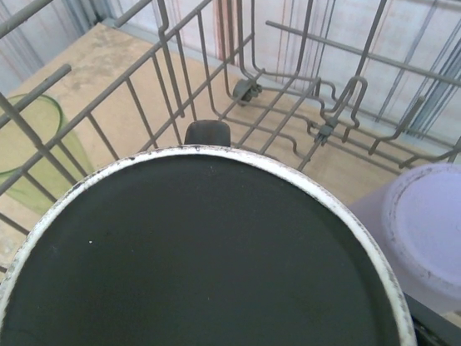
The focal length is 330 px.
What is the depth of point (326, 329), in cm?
6.5
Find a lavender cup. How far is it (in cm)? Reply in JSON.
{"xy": [428, 228], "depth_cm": 14.0}
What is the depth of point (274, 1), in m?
0.380
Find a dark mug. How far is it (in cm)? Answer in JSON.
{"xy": [195, 260], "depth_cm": 7.1}
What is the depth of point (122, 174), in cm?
7.9
